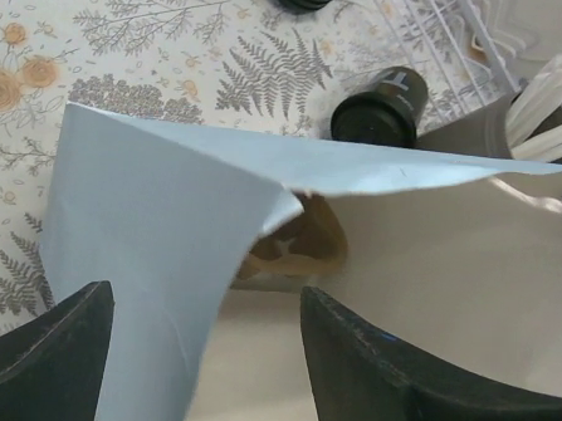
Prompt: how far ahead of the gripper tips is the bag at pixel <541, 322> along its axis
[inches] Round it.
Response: That'd be 2in.

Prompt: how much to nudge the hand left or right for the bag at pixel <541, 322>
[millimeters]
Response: 178mm right, roughly.

